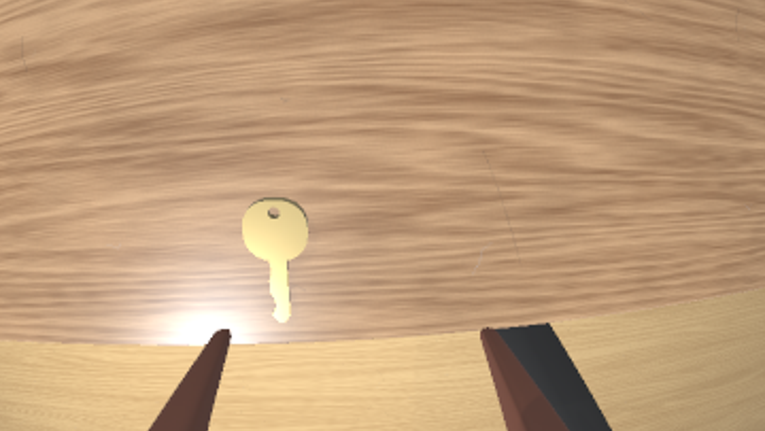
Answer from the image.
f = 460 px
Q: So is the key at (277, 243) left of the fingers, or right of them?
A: left
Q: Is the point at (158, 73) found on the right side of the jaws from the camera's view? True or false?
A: false
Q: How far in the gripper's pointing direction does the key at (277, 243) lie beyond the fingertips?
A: 2.4 centimeters
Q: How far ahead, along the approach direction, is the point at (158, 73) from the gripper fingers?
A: 3.0 centimeters
